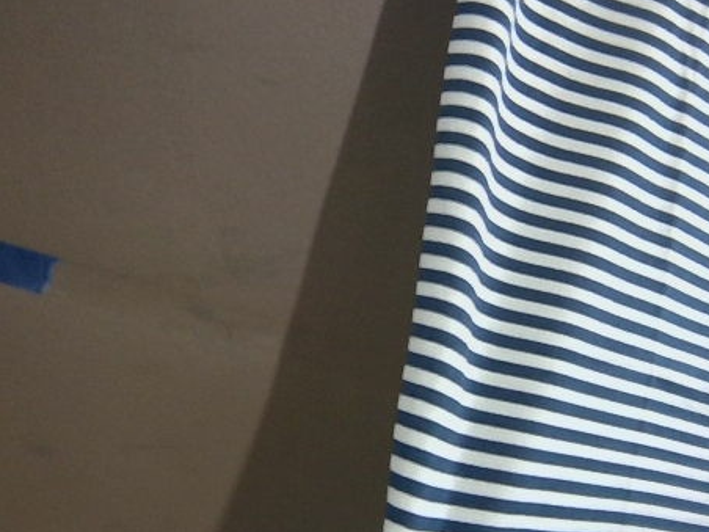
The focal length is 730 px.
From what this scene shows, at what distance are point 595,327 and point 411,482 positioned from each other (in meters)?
0.073

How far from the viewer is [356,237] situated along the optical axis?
0.200 metres

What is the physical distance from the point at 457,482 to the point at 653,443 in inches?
2.89

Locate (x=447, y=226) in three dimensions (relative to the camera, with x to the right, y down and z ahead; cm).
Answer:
(2.3, -1.0, 18.1)

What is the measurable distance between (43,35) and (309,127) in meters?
0.069

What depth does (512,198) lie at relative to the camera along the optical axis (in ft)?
0.672

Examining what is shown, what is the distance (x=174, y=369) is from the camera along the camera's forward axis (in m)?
0.190

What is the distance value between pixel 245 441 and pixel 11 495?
6.1 cm

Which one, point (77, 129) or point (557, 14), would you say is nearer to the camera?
point (77, 129)

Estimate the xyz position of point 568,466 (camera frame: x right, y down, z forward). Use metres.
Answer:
(0.059, 0.055, 0.202)

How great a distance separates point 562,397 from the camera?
0.662 feet

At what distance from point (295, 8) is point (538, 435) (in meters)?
0.130

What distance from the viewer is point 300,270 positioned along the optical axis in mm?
196

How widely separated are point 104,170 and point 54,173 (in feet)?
0.040

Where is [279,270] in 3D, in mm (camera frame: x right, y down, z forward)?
(-20, 1, 195)

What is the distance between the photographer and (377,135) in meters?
0.199

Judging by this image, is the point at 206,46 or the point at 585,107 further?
the point at 585,107

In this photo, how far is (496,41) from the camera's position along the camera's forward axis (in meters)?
0.188

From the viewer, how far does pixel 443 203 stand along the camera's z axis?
18.1 cm

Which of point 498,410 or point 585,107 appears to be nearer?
point 498,410

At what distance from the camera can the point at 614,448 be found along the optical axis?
0.212 metres
